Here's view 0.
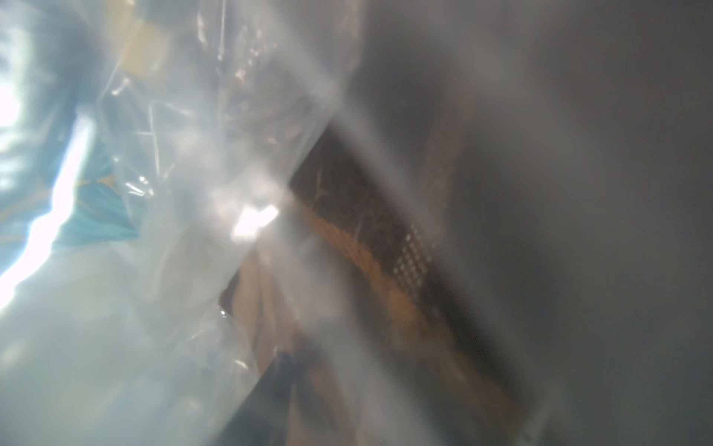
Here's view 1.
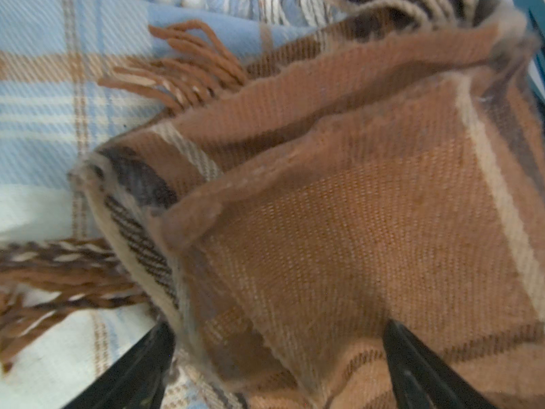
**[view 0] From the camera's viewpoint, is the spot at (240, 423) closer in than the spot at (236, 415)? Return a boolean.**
true

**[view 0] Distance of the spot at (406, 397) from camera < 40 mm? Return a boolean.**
false

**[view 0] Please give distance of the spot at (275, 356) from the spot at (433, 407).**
47 mm

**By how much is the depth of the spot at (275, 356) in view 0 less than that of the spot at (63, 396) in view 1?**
28 mm

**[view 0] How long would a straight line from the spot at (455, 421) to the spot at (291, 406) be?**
54 mm

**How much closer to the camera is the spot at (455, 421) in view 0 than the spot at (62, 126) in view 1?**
38 mm

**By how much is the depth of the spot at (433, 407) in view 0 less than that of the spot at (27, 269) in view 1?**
30 mm

